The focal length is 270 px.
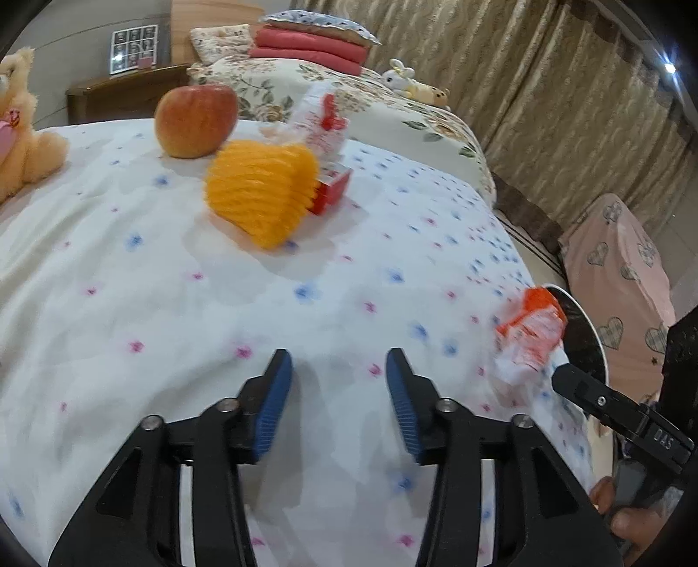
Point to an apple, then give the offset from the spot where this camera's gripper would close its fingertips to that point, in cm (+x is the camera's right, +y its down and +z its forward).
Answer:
[196, 120], offset (-12.6, -18.5, 5.5)

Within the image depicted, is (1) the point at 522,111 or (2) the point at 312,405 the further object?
(1) the point at 522,111

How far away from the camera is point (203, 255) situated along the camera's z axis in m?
0.155

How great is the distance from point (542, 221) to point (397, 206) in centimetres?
214.9

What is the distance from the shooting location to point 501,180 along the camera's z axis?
1639mm

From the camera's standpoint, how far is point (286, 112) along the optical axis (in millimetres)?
859

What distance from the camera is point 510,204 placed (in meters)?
1.721

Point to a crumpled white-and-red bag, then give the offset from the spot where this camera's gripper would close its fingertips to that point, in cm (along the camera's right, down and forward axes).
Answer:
(321, 124), offset (-1.1, -15.4, 4.3)

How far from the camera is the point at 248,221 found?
158 millimetres

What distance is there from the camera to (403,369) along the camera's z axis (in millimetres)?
103

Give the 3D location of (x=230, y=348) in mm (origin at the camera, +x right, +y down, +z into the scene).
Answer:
(-52, 31, 125)

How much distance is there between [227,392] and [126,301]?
80 millimetres

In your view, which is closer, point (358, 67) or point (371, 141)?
point (371, 141)

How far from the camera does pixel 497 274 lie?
0.793 ft

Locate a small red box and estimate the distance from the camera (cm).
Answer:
[334,190], 21.2 cm

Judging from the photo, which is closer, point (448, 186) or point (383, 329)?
point (383, 329)

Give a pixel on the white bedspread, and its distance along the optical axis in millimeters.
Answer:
(131, 305), 118 millimeters

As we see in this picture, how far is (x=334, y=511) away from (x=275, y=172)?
176 mm

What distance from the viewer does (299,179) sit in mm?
154

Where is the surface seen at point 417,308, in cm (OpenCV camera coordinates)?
(5.5, 1.5, 17.8)

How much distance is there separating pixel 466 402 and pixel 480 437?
0.086 meters

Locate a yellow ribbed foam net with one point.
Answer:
(262,192)
